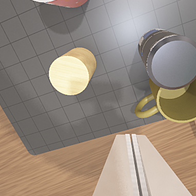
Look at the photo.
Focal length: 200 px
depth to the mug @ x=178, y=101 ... 32 cm
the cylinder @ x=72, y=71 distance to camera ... 26 cm
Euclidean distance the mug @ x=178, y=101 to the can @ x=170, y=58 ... 15 cm
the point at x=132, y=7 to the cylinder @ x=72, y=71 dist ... 13 cm
